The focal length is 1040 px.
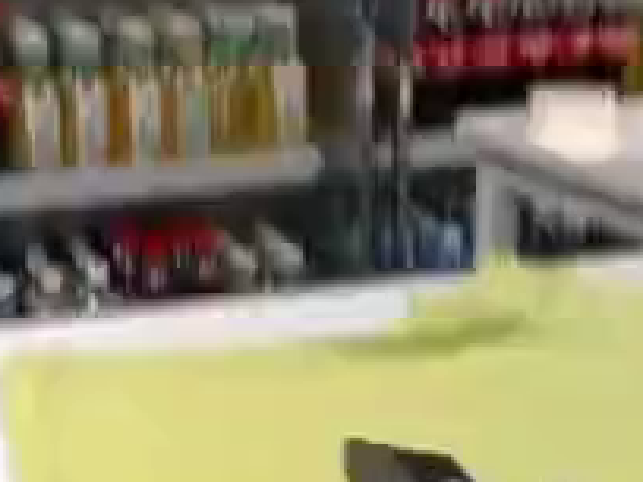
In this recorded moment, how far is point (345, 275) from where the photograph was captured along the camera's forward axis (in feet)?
5.027

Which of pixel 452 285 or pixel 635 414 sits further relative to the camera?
pixel 452 285

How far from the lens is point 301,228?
1.629 metres

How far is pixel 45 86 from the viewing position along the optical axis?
4.426ft

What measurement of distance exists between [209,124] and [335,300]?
751mm

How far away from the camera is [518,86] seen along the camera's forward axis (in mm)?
1674

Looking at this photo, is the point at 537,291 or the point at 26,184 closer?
the point at 537,291

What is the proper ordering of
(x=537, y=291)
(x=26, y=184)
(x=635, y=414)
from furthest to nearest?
(x=26, y=184) → (x=537, y=291) → (x=635, y=414)

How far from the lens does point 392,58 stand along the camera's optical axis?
56.08 inches

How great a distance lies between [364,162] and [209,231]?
0.249m

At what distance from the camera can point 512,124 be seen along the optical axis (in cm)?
138.7

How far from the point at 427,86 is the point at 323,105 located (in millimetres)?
177

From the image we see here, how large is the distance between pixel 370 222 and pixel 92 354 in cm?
86.4

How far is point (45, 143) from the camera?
1.361m

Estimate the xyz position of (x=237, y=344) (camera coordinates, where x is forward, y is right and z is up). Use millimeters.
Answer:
(667, -55, -65)

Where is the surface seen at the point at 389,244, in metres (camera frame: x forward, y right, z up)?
(1.499, 0.085, -0.003)

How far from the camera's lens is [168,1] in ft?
5.591

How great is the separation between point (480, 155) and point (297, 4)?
338mm

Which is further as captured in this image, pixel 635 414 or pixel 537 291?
pixel 537 291

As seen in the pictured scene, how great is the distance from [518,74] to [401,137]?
0.293 m

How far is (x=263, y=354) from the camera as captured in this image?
0.657 m

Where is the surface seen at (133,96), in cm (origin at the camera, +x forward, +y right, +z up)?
(140.1, -25.6, 19.8)

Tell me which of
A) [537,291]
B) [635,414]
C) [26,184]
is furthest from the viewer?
[26,184]
